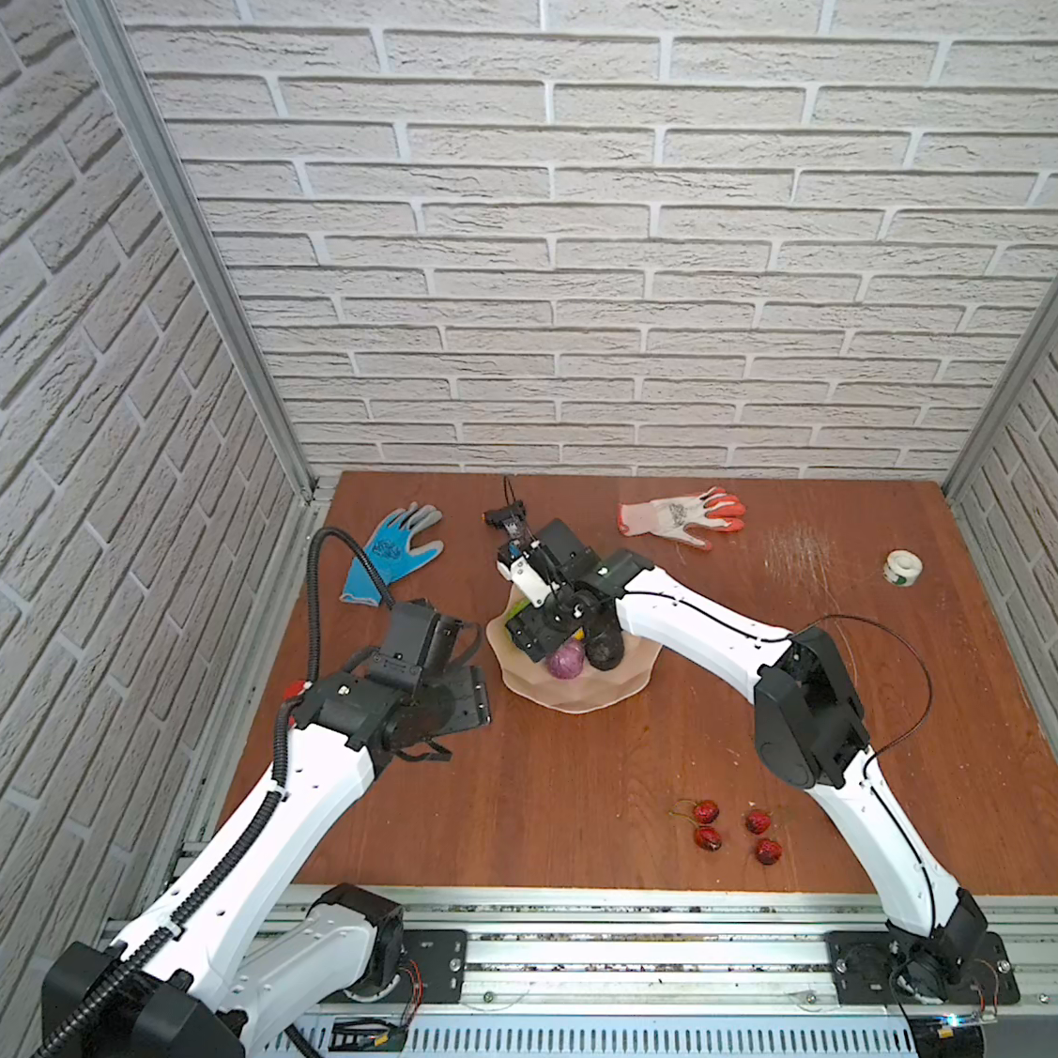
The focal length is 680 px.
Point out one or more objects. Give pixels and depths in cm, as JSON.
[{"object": "aluminium base rail frame", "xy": [611, 976], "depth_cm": 75.5}]
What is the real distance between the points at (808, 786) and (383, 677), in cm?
39.4
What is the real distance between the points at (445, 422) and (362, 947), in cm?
81.6
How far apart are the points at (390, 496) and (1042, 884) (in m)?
1.121
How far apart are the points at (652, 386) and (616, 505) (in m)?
0.217
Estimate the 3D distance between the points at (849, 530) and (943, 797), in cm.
46.8
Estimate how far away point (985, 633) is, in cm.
105.6
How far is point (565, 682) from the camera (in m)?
0.964
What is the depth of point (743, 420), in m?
1.183
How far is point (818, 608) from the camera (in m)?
1.081
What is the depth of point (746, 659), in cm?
61.8
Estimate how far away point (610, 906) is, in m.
0.824
